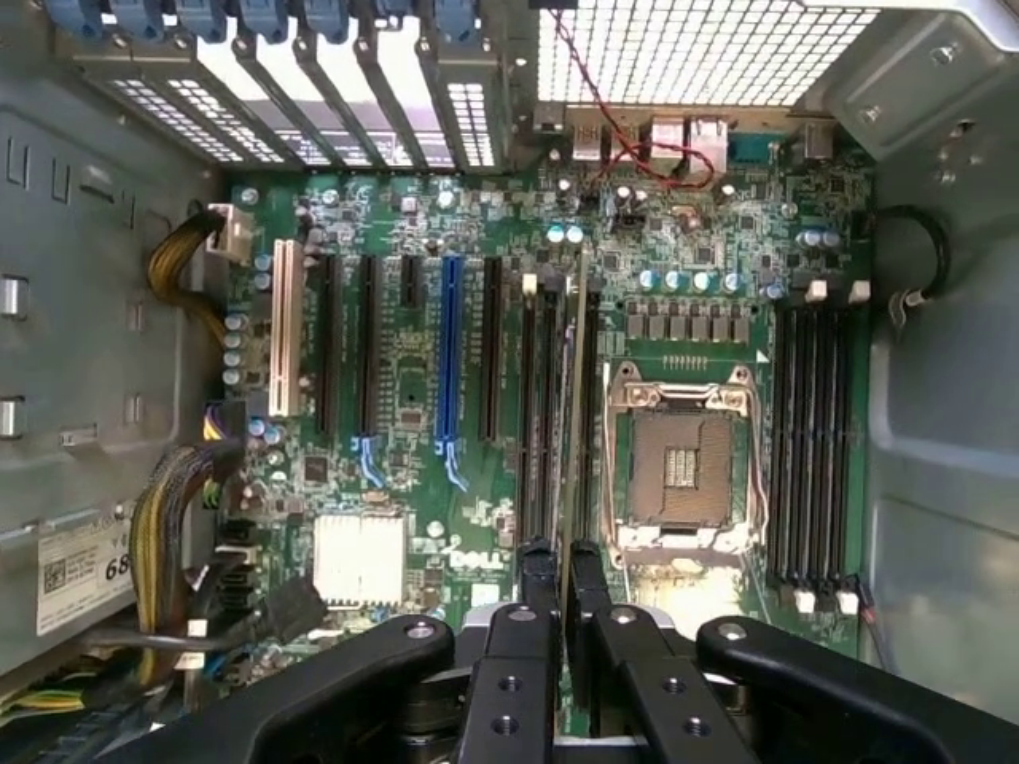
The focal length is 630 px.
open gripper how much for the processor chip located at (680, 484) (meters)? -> approx. 0.049 meters
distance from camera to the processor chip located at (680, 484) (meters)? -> approx. 0.308 meters
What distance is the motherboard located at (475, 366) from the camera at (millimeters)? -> approx. 313 millimeters
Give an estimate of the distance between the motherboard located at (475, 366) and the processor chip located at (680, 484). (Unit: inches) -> approx. 4.6 inches
